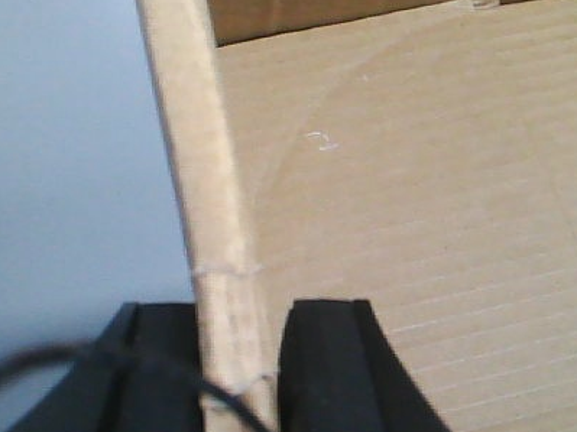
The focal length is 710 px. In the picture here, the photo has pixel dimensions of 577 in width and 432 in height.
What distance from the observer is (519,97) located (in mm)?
336

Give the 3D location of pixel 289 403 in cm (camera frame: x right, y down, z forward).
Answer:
(0.0, 2.3, 9.2)

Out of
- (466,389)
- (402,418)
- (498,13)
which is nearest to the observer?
(402,418)

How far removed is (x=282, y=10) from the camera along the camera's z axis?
0.314 metres

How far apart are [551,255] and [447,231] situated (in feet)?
0.143

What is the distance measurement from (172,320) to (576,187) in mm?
266

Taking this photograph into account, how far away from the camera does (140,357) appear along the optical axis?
9.2cm

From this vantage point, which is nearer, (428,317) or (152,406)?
(152,406)

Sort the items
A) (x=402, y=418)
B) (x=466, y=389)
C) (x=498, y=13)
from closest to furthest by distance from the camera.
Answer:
(x=402, y=418), (x=466, y=389), (x=498, y=13)

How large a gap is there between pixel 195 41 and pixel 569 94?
27.7 cm

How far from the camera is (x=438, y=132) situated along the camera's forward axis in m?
0.325

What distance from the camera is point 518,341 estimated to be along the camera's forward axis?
0.979ft

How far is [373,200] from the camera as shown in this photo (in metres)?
0.310

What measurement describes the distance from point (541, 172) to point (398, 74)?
0.076 meters

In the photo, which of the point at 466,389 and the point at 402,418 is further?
the point at 466,389

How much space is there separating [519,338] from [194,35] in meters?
0.233

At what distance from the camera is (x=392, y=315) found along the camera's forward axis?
0.971 feet

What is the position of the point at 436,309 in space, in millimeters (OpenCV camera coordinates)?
(59, 37, 298)

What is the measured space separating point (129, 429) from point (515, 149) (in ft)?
0.905

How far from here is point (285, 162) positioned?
31.2 centimetres

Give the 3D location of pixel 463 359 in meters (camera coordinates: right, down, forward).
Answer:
(0.068, 0.055, 0.293)

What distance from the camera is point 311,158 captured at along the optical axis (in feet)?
1.029

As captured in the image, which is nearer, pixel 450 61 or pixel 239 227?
pixel 239 227
